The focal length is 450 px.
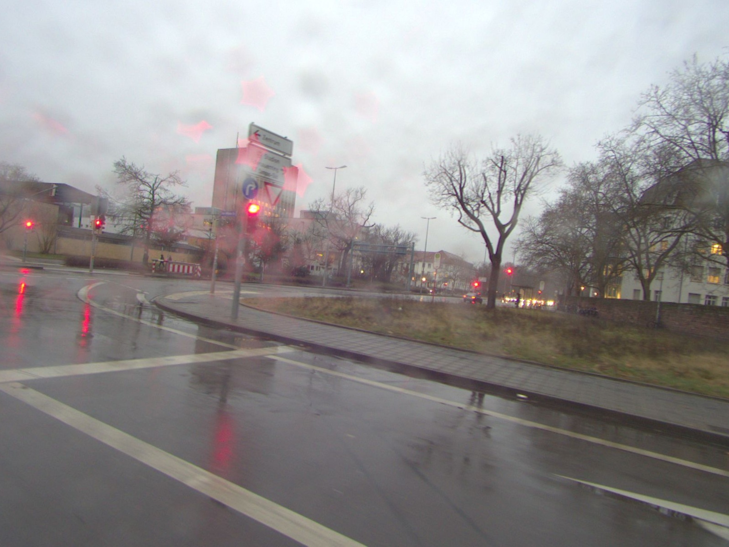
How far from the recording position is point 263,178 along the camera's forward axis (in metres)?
12.5

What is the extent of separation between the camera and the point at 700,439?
6.69 meters

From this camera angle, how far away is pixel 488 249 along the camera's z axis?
27833 millimetres

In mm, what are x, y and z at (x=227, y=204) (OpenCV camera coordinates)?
(-3833, -1850, 12382)

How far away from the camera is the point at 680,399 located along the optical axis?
8.60 metres

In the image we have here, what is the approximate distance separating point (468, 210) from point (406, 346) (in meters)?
18.1

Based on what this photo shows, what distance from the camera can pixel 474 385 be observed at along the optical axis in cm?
823

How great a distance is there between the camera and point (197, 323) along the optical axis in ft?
39.0

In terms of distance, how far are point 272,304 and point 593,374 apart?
10.7 m

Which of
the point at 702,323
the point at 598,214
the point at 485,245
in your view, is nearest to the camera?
the point at 485,245

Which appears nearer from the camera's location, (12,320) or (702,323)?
(12,320)

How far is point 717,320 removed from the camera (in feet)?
106

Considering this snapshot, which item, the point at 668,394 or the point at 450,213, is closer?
the point at 668,394

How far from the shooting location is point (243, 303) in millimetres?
16159

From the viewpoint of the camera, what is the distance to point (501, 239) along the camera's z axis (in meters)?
27.6

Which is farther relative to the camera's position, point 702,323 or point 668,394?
point 702,323

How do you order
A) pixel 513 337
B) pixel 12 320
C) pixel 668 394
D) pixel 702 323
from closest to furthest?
pixel 12 320 < pixel 668 394 < pixel 513 337 < pixel 702 323

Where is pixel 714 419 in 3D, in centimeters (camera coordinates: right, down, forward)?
(555, 224, 745)

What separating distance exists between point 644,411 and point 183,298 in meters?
14.8

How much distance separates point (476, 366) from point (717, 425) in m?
3.89

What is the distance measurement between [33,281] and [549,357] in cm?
1726

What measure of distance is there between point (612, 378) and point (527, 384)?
2.67m

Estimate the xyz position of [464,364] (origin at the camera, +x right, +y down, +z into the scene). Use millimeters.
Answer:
(2073, 1831, 9511)
